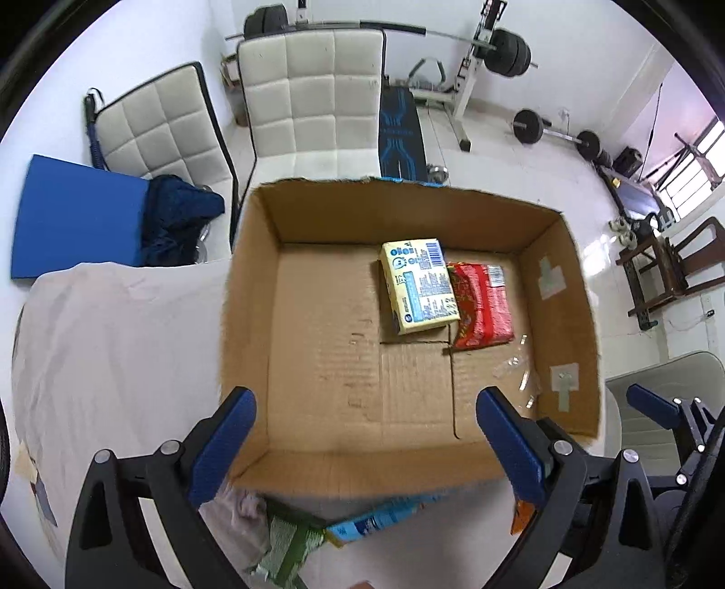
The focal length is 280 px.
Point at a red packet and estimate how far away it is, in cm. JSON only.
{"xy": [483, 305], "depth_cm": 28.8}
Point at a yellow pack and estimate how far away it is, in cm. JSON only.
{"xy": [418, 285], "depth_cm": 28.1}
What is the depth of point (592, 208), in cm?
139.9
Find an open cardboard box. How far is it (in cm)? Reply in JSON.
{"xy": [253, 289], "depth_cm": 24.6}
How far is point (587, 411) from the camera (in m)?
0.204
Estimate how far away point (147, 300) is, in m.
0.283
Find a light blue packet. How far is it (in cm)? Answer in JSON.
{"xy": [375, 518], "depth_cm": 22.3}
